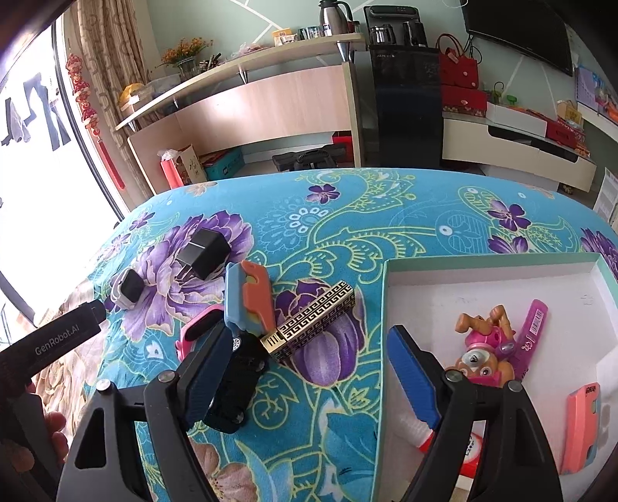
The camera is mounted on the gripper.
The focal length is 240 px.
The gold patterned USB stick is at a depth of 170 mm.
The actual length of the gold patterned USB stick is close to 77 mm.
